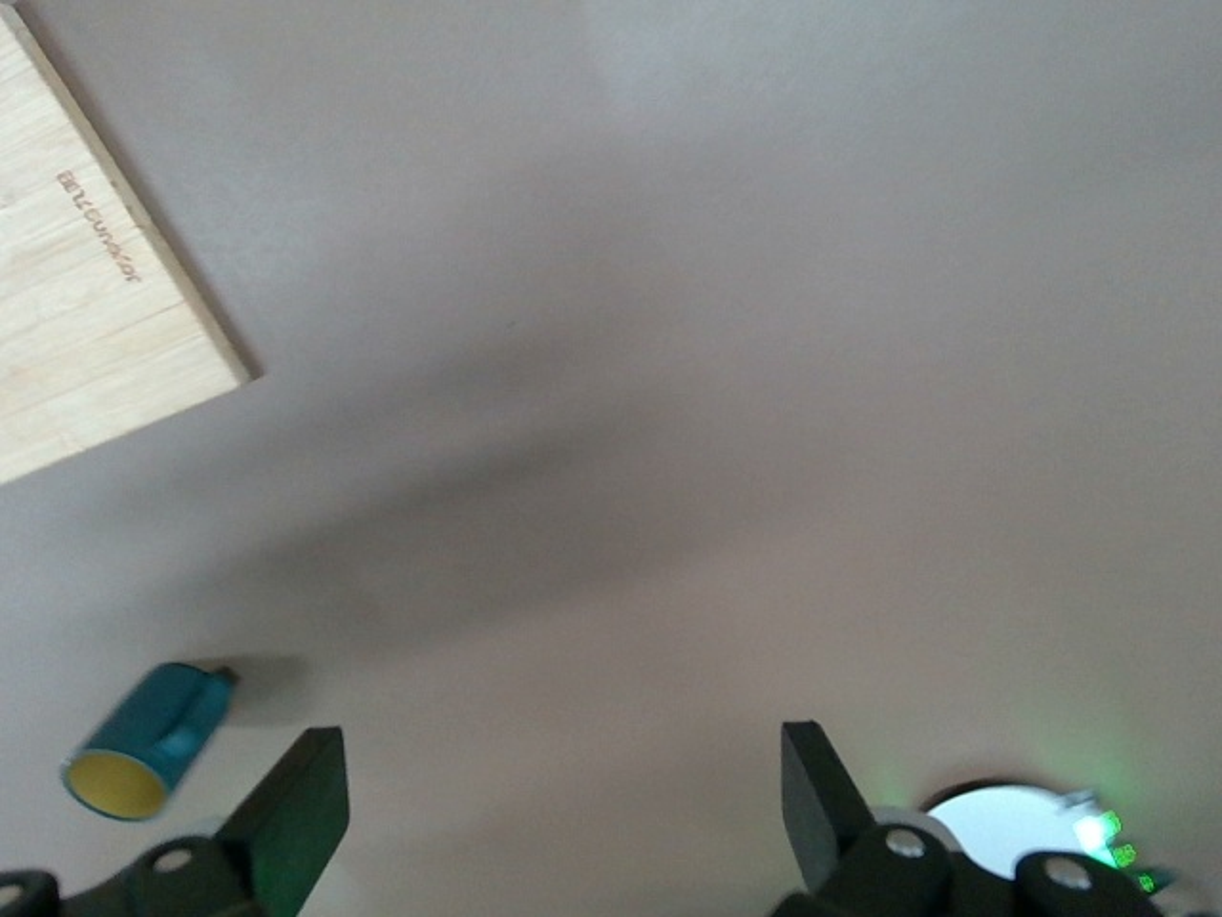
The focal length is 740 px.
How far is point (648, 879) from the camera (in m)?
0.719
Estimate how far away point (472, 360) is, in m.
0.490
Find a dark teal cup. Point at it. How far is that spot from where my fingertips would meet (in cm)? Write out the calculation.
Where the fingertips would meet: at (566, 730), depth ≈ 16.4 cm
Dark teal cup: at (128, 765), depth ≈ 55.4 cm
Ahead = object depth - fingertip depth = 55.4 - 16.4 = 39.0 cm
Right of the fingertips ≈ -35.8 cm
Down from the fingertips ≈ 17.0 cm
Straight-line distance = √(ahead² + right² + down²) = √(39.0² + (-35.8)² + 17.0²) = 55.6 cm
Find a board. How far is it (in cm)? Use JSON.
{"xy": [111, 342], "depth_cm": 48.0}
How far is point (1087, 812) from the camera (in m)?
0.633
